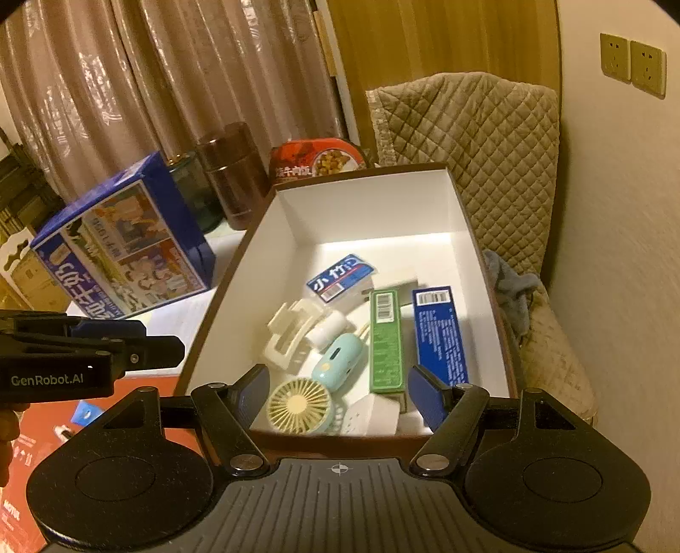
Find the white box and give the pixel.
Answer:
(455, 204)

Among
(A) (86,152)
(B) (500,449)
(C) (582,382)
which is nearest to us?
(B) (500,449)

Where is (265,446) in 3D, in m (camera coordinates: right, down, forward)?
(-0.050, 0.104, 0.198)

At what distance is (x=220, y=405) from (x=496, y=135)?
2.186 ft

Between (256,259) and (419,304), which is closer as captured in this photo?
(419,304)

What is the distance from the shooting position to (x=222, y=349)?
283 mm

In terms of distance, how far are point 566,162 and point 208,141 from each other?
0.794m

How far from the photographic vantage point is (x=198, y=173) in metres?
0.564

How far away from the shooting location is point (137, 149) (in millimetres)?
1281

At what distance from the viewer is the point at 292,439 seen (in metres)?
0.182

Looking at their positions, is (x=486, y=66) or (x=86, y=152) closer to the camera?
(x=486, y=66)

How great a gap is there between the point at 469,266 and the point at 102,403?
53.9 cm

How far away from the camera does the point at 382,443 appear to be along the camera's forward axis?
6.72 inches

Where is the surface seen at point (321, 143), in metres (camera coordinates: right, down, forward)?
(-0.030, -0.259, 0.504)

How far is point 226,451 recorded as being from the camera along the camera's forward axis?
0.197ft

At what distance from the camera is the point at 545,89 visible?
452mm

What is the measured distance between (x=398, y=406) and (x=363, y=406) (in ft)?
0.096

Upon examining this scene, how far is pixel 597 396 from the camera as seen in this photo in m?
0.582
